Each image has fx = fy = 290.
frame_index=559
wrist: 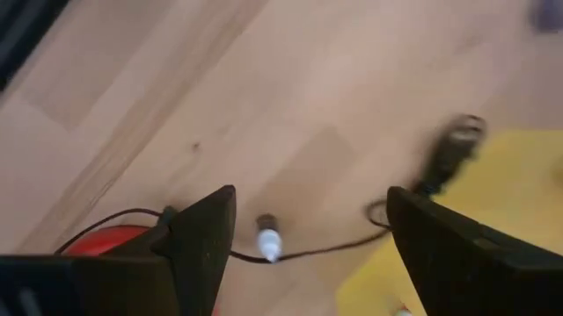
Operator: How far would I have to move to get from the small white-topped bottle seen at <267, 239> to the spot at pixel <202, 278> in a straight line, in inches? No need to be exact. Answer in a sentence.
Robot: Measured in 3D, the distance from the small white-topped bottle seen at <267, 239> to the spot at pixel <202, 278> is 5 inches.
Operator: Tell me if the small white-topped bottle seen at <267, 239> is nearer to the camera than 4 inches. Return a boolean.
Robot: False
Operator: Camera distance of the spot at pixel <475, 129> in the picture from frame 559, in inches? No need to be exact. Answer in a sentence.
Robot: The spot at pixel <475, 129> in the picture from frame 559 has a depth from the camera of 10 inches.
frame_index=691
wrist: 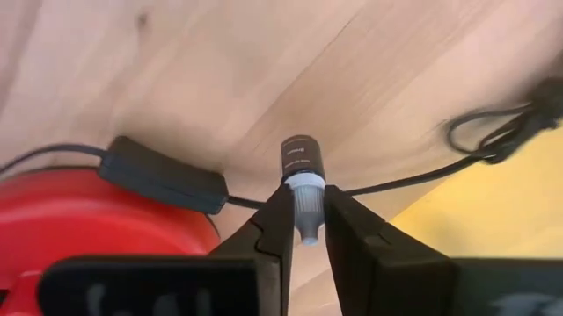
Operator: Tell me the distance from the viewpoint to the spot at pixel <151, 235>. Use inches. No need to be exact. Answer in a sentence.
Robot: The scene depth at the spot at pixel <151, 235> is 6 inches.
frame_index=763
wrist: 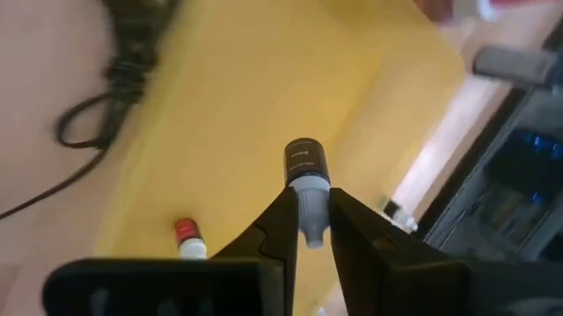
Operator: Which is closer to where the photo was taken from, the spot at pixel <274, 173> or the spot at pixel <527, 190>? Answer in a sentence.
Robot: Comparing the spot at pixel <274, 173> with the spot at pixel <527, 190>, the nearer to the camera is the spot at pixel <274, 173>.
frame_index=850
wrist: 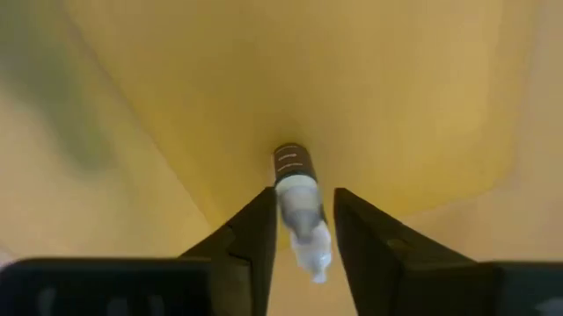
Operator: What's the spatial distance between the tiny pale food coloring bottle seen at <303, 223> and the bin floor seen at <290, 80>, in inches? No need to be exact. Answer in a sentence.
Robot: Taking depth into account, the tiny pale food coloring bottle seen at <303, 223> and the bin floor seen at <290, 80> are 2 inches apart.
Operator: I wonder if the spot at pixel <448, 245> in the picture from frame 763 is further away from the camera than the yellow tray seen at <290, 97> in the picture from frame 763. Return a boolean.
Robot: True
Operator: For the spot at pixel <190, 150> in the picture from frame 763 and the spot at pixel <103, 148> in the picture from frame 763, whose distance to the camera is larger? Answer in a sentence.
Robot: Looking at the spot at pixel <190, 150> in the picture from frame 763 and the spot at pixel <103, 148> in the picture from frame 763, the one further back is the spot at pixel <190, 150> in the picture from frame 763.
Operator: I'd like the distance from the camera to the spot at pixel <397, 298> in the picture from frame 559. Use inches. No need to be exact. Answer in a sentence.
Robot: The spot at pixel <397, 298> in the picture from frame 559 sits 12 inches from the camera.
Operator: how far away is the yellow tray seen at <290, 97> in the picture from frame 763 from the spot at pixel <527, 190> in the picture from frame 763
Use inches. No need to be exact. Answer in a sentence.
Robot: A straight line from the spot at pixel <527, 190> in the picture from frame 763 to the yellow tray seen at <290, 97> in the picture from frame 763 would be 103 inches long.
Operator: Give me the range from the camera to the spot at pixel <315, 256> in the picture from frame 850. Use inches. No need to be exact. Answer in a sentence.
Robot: Relative to the camera, the spot at pixel <315, 256> in the picture from frame 850 sits at a depth of 4 inches.
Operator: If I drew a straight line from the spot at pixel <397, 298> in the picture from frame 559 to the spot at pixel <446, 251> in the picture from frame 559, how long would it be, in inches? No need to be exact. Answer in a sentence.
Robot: The straight-line distance between the spot at pixel <397, 298> in the picture from frame 559 and the spot at pixel <446, 251> in the picture from frame 559 is 10 inches.
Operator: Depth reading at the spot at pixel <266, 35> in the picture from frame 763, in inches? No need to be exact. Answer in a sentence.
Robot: The camera's distance to the spot at pixel <266, 35> in the picture from frame 763 comes out to 8 inches.
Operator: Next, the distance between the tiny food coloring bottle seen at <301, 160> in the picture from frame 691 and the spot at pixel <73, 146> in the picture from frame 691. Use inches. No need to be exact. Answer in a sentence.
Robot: The direct distance between the tiny food coloring bottle seen at <301, 160> in the picture from frame 691 and the spot at pixel <73, 146> in the picture from frame 691 works out to 4 inches.
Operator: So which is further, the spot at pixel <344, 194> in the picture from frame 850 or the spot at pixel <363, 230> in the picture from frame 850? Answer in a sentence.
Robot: Of the spot at pixel <344, 194> in the picture from frame 850 and the spot at pixel <363, 230> in the picture from frame 850, the one with the larger depth is the spot at pixel <344, 194> in the picture from frame 850.
